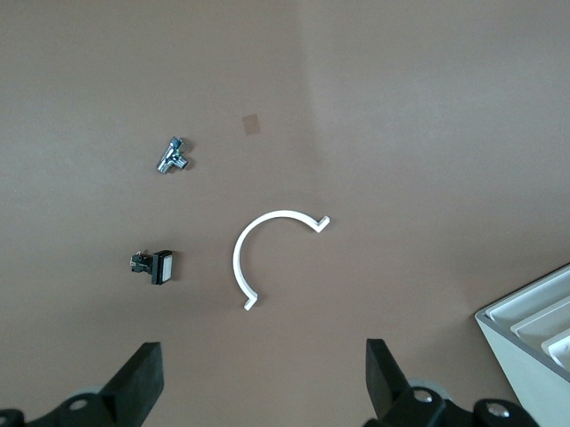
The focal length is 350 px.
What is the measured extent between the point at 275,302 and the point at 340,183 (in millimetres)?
224

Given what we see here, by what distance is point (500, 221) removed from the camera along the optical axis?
1.863 ft

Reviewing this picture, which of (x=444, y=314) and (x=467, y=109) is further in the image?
(x=444, y=314)

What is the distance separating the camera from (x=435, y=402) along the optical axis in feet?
0.33

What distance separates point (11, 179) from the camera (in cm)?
54.5

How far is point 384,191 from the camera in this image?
558 millimetres

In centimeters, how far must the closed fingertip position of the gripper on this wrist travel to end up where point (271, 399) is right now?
50.2

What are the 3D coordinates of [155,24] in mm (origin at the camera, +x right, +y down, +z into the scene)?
(-202, -294, 521)

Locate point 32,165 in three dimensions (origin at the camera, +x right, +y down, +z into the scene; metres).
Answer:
(-0.405, -0.083, 0.543)

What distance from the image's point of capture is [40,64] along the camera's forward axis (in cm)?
52.5

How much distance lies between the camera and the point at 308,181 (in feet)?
1.82

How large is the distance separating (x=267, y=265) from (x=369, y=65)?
35.6 cm

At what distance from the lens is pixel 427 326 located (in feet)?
1.93

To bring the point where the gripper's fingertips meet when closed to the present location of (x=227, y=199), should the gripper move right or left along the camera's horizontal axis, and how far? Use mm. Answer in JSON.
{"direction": "left", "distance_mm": 86}

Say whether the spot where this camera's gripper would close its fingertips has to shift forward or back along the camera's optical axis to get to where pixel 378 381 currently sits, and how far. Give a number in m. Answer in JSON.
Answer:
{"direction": "back", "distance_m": 0.037}

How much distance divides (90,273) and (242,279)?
25.3cm

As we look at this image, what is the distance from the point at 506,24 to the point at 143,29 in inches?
21.99

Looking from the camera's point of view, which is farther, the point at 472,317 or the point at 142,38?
the point at 472,317

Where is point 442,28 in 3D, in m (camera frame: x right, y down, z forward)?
(0.239, -0.292, 0.530)

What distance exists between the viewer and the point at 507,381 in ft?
1.97

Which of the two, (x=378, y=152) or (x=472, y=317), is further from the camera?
(x=472, y=317)

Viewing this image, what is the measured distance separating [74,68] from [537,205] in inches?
30.38

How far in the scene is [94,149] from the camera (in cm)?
54.1

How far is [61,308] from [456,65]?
0.75 meters

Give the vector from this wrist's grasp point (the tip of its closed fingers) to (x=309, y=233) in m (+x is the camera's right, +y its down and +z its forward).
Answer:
(0.046, -0.036, 0.399)
